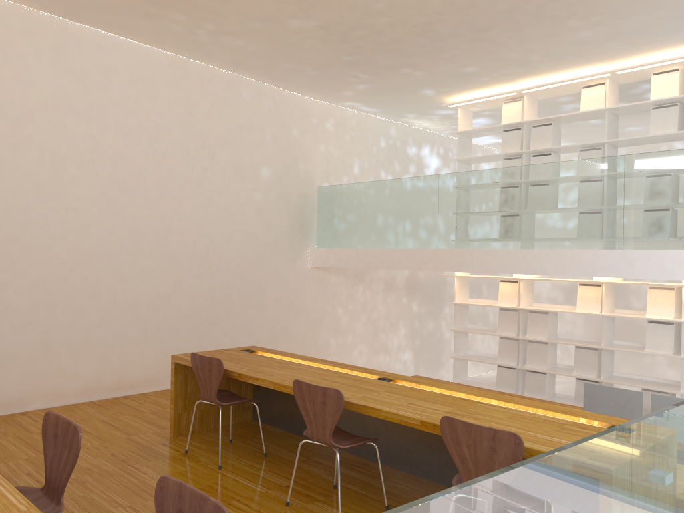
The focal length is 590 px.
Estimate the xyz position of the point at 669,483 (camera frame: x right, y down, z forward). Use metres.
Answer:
(1.32, 0.91, 2.39)

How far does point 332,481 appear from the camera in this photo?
358cm

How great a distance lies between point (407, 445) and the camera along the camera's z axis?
12.3ft

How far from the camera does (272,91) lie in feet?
22.4

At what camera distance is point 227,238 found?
6.43 meters

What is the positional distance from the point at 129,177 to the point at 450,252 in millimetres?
3176

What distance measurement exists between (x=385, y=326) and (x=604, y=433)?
6.30m

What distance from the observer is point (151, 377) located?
5.83 metres

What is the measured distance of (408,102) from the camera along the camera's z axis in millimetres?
7366

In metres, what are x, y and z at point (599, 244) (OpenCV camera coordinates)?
(2.13, -0.10, 4.90)

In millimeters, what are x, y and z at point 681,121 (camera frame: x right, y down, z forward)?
(3227, -1285, 5627)

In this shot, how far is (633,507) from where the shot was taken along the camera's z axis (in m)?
2.17

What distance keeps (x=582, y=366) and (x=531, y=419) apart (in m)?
3.71

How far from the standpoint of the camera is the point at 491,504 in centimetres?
160

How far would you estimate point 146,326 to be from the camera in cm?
578

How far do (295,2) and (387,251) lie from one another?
8.81ft

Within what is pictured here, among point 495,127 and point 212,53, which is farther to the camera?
point 495,127

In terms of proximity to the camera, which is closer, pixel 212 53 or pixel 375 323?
pixel 212 53

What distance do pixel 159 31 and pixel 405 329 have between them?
5.17 metres

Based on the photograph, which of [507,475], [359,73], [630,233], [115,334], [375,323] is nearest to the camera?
[507,475]

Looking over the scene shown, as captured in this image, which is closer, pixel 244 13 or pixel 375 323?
pixel 244 13

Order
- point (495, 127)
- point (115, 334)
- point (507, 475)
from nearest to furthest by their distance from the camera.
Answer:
point (507, 475) < point (115, 334) < point (495, 127)

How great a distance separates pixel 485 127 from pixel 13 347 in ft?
17.4
